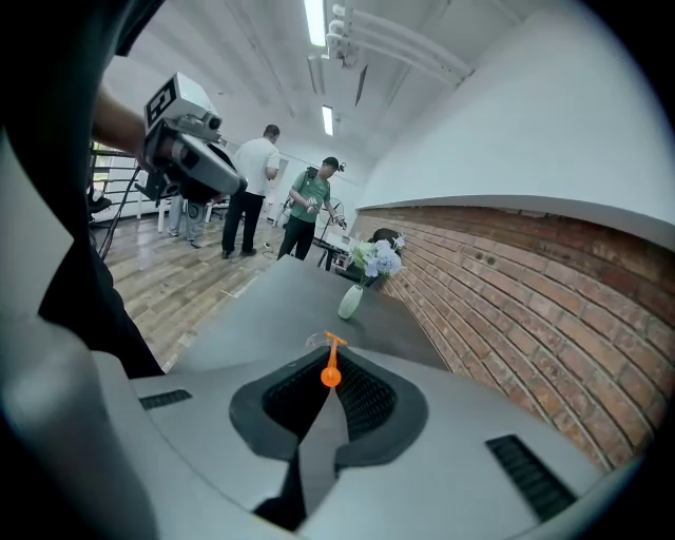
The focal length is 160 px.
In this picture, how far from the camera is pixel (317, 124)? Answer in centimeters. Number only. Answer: 364.1
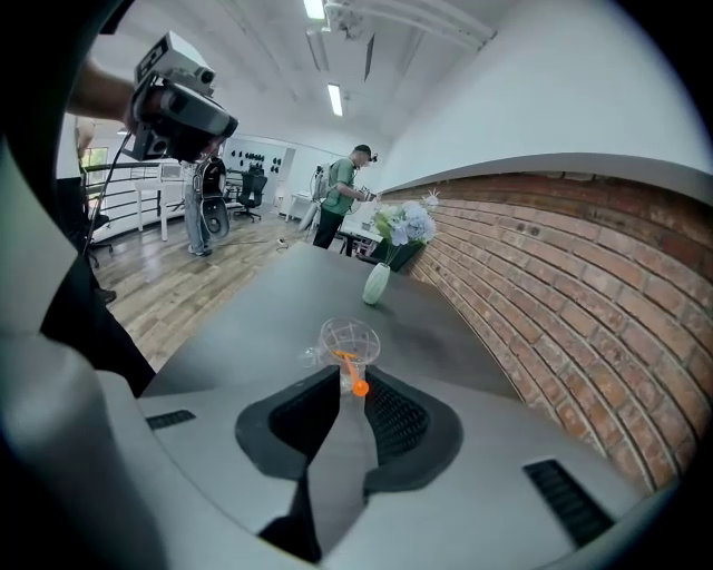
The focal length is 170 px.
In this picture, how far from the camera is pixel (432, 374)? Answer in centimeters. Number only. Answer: 33.2
